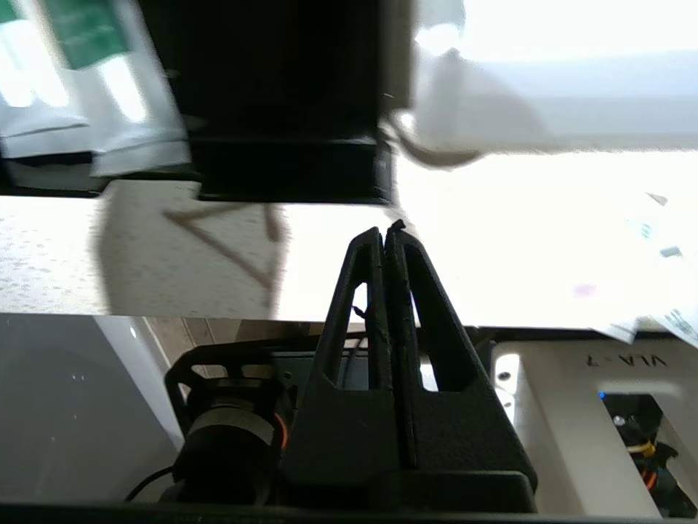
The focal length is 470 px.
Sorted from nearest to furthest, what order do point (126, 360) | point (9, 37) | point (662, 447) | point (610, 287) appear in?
point (9, 37)
point (610, 287)
point (662, 447)
point (126, 360)

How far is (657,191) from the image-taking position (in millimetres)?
237

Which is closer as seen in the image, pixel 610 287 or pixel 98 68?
pixel 98 68

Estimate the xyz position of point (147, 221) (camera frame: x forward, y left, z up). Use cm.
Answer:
(28.2, 12.2, 2.4)

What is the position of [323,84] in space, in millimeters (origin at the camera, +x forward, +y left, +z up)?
(208, 12, 78)

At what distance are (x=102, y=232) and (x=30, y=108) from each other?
9.9 cm

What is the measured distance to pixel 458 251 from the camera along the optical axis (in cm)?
27.4

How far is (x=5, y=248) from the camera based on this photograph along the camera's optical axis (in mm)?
307

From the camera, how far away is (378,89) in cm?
21.0

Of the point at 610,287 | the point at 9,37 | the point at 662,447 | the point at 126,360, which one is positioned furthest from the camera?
the point at 126,360

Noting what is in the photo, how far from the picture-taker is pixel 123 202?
0.897 feet

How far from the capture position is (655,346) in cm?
38.8

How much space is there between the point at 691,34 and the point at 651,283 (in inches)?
5.28

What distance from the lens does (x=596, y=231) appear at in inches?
10.04

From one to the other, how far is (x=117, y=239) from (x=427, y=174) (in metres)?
0.195

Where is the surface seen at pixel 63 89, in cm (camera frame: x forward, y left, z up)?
(20.2, 12.3, 7.4)

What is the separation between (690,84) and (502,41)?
84 millimetres

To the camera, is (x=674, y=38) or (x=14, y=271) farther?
(x=14, y=271)

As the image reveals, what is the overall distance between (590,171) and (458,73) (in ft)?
0.279

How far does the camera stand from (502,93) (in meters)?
0.213

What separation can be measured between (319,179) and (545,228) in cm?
13.3

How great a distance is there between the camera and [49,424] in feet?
3.313

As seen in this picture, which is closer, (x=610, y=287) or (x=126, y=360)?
(x=610, y=287)
